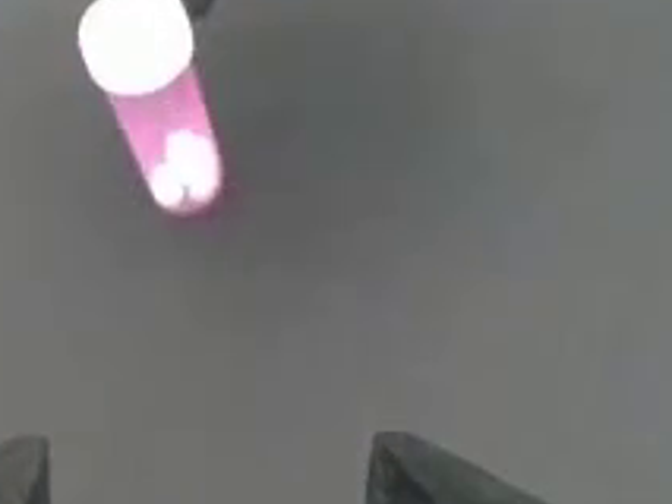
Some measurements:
Input: Which is farther away in this picture, the surface at (181,464) or the surface at (477,48)?
Output: The surface at (477,48).
Input: How far apart, point to point, are the surface at (626,26) and the surface at (124,187) (inches)? A rough figure will do.
Output: Roughly 6 inches.
Input: Depth to the surface at (648,222), please. Measure in inches. A rough figure will do.
Output: Roughly 11 inches.
Input: Say how far the surface at (477,48) is from the surface at (648,222). Measure in inches. A rough figure will do.
Output: Roughly 3 inches.
Input: Camera-to-surface at (490,177) range (inches)? A rough figure will do.
Output: Roughly 11 inches.
Input: How far back from the lens is the surface at (124,187) (inches)? A rough figure will do.
Output: Roughly 12 inches.
Input: How far is the surface at (39,341) from me, looking through this camera (inches)? A rough figure will do.
Output: Roughly 11 inches.
